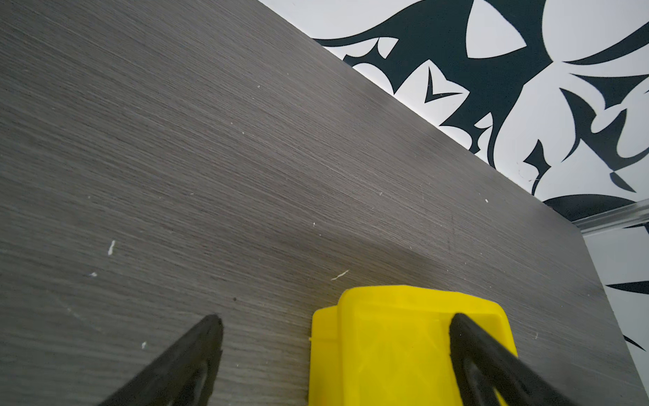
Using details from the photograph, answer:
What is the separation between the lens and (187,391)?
0.265 feet

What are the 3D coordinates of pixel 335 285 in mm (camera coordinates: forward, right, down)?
(241, 11, 78)

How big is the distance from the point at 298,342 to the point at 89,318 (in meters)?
0.144

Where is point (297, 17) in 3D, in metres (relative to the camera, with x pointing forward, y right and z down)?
(0.414, -0.048, -0.310)

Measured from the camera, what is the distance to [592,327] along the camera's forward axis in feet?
1.520

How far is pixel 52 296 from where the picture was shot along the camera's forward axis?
150 mm

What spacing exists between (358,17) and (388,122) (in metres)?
0.176

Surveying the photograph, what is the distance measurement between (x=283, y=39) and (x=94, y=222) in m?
0.338

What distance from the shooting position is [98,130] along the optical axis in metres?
0.198

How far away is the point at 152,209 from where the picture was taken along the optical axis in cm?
19.3

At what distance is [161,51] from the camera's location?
0.257 m

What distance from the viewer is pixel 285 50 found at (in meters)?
0.360

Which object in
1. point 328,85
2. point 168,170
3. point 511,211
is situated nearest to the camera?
point 168,170

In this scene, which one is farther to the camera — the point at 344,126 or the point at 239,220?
the point at 344,126

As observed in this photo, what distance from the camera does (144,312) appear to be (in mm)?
167

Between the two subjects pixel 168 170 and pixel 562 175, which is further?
pixel 562 175

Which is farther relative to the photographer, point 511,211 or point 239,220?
point 511,211

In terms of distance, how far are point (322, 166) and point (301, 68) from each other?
167 mm

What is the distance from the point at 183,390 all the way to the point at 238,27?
0.392m

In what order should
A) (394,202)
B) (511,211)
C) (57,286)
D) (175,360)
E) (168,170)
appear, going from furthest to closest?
(511,211) → (394,202) → (168,170) → (57,286) → (175,360)

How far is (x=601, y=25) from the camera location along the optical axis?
34.1 centimetres

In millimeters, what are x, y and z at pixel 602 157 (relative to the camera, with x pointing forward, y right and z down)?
(501, 610, -92)
